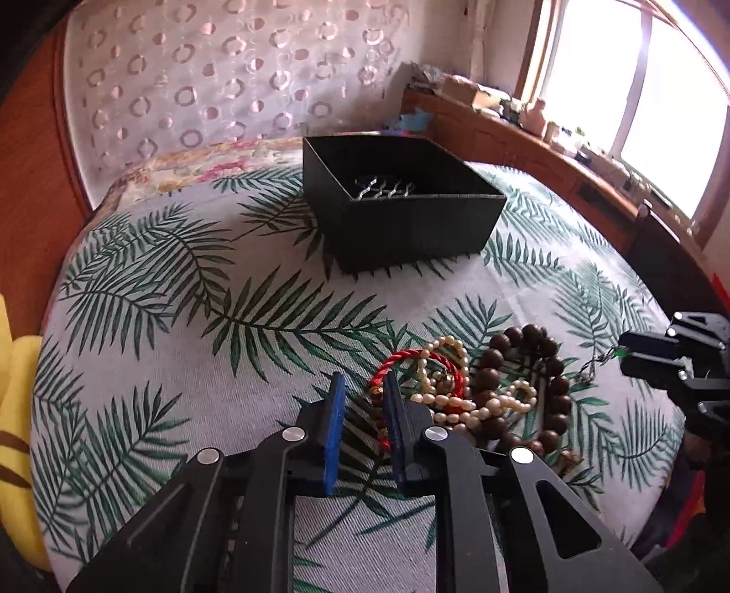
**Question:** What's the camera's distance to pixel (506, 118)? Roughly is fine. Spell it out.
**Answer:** one thousand two hundred ninety-eight millimetres

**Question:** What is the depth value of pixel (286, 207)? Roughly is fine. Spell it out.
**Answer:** two hundred thirty-two millimetres

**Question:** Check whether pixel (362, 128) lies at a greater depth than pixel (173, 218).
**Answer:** yes

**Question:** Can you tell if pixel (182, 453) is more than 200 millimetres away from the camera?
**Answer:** no

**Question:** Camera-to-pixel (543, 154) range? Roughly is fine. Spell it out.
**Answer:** one thousand fourteen millimetres

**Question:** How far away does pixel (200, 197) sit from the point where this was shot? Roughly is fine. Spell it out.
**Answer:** two hundred thirty-eight millimetres

